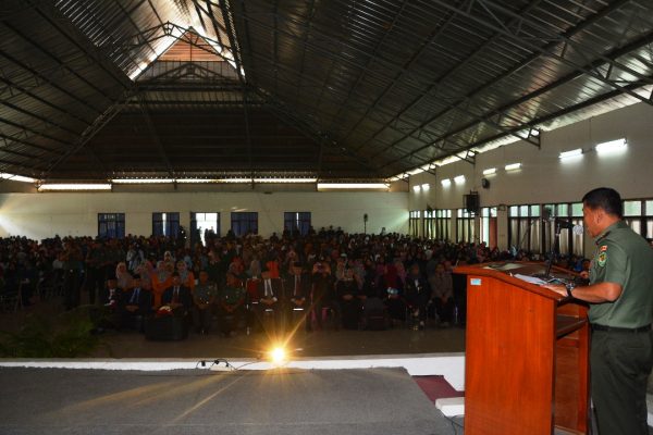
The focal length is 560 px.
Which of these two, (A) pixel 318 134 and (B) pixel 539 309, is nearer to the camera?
(B) pixel 539 309

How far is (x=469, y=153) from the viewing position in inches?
827

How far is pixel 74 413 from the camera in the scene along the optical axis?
3.26m

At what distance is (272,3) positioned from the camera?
14.1 meters

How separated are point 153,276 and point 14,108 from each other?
14531 mm

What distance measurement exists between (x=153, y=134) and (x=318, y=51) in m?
15.2

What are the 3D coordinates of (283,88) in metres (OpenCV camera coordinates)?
(-1.81, -5.44, 23.59)

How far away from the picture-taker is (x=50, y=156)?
96.6 feet

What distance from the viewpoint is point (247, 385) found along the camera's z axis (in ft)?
12.4

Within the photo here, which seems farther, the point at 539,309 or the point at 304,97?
the point at 304,97

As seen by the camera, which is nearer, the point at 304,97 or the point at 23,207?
the point at 304,97

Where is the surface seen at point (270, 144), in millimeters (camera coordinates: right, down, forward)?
(-2981, -3907, 29719)

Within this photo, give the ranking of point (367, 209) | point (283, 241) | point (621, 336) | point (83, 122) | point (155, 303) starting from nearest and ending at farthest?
point (621, 336) → point (155, 303) → point (283, 241) → point (83, 122) → point (367, 209)

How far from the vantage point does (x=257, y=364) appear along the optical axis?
4.18 meters

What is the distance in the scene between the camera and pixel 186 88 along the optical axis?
26.2m

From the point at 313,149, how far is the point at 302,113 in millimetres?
3816

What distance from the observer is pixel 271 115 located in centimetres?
2780

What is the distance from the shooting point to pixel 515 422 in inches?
104

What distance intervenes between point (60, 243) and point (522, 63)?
52.8 ft

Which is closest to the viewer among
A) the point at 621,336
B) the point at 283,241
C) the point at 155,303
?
the point at 621,336

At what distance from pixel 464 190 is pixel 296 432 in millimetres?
19508

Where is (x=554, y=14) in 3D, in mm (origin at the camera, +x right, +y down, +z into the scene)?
(3764, -3351, 9227)

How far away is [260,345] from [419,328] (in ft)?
9.82
